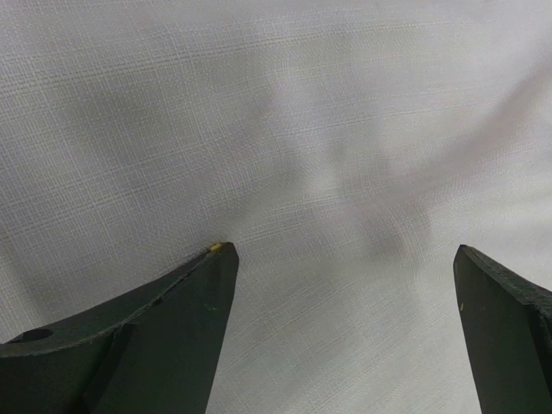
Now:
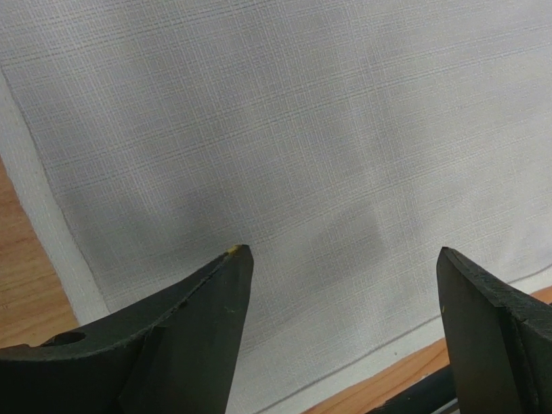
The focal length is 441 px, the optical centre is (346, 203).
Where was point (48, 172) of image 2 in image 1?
out of view
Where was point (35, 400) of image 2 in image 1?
on the gripper
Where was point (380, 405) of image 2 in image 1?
out of view
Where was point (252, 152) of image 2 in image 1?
out of view
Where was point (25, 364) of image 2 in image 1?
on the gripper
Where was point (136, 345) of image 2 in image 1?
on the gripper
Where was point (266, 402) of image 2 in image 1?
out of view
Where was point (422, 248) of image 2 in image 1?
out of view
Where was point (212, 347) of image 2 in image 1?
on the gripper
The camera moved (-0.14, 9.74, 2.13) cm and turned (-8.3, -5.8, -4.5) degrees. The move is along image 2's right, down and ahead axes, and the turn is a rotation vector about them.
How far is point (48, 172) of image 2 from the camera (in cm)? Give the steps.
In image 1: out of view, so can't triangulate
Depth ≈ 13.0 cm
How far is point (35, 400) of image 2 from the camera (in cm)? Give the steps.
In image 1: it moves with the camera, so can't triangulate
Depth ≈ 5.0 cm
